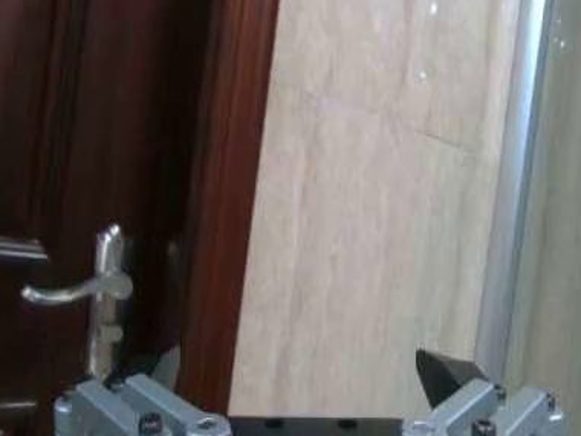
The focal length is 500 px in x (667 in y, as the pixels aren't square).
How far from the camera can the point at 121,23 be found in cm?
60.0

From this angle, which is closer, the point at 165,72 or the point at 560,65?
the point at 165,72

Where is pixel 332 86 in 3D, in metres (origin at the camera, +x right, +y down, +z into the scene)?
(0.053, -0.131, 0.666)

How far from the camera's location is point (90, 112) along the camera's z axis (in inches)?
23.24

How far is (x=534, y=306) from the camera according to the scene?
32.99 inches

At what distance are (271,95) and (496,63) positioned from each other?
0.445 m

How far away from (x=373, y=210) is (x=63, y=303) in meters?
0.415

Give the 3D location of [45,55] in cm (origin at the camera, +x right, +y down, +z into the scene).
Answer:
(-28.1, -13.9, 55.9)

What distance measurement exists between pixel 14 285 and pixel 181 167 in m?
0.211

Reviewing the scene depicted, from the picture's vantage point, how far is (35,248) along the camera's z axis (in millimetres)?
567

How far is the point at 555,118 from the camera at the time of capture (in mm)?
845

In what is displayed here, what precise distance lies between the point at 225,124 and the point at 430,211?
1.215ft

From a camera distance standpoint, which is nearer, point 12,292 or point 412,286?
point 12,292

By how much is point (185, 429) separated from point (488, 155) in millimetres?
813

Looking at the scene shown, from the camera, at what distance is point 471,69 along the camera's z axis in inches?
32.18

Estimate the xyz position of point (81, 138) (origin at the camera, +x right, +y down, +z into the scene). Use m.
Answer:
(-0.250, -0.071, 0.587)

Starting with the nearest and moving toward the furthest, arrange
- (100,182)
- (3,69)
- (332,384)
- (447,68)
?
(3,69) → (100,182) → (332,384) → (447,68)

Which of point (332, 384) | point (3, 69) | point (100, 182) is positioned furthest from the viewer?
point (332, 384)

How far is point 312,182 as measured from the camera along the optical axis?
2.164ft

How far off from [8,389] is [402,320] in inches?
21.01

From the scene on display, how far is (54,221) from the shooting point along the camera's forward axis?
0.578 m

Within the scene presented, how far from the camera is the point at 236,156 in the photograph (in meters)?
0.574
